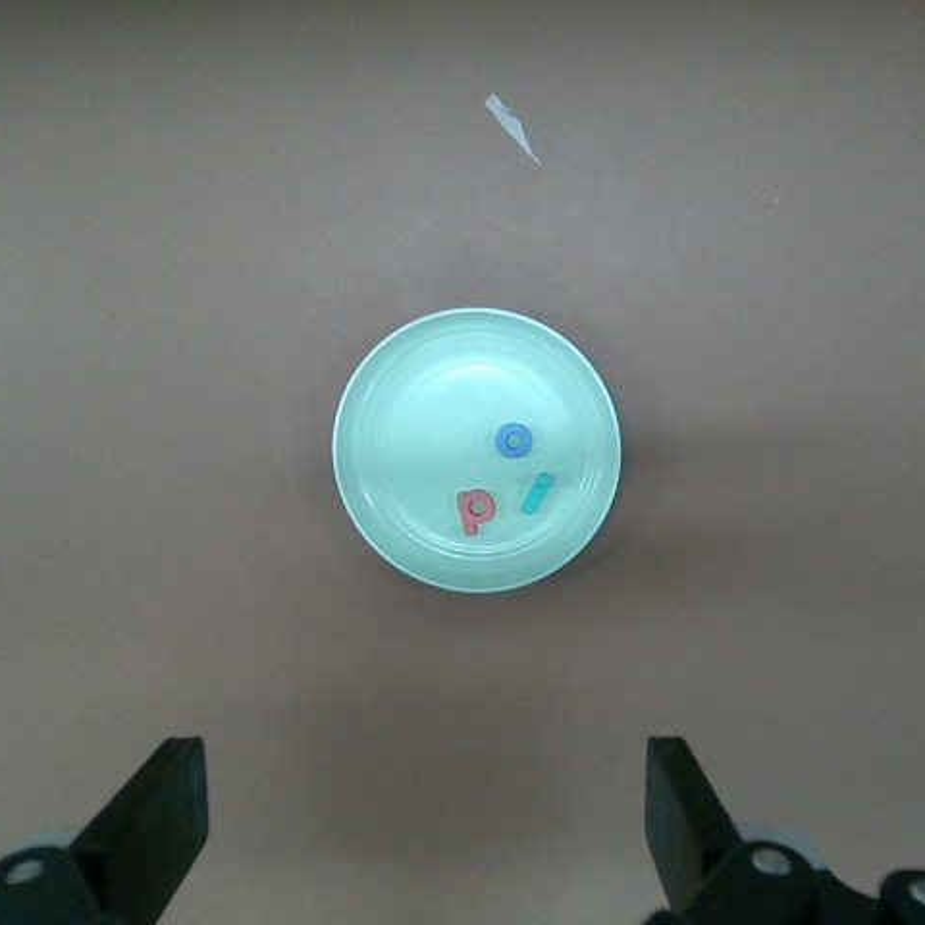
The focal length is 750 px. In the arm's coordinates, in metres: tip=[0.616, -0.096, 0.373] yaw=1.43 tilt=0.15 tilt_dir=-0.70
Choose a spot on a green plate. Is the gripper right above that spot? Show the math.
Green plate: at (476, 432)
Spot straight below the gripper: (503, 447)
Gap right in the image: about -0.019 m
Gap up in the image: about 0.010 m
Image right, in the arm's axes = (cos(yaw), sin(yaw)) = (cos(1.43), sin(1.43)) = (0.140, 0.990)
Image up, in the arm's axes = (-sin(yaw), cos(yaw)) = (-0.990, 0.140)
Move = gap right * image right + gap up * image up = -0.019 * (0.140, 0.990) + 0.010 * (-0.990, 0.140) = (-0.013, -0.017) m
Target = tip + move = (0.616, -0.096) + (-0.013, -0.017) = (0.603, -0.113) m
Length of the move = sqrt((-0.013)^2 + (-0.017)^2) = 0.021 m
Lined up (within 0.02 m)? 0.021 >= 0.02, so no
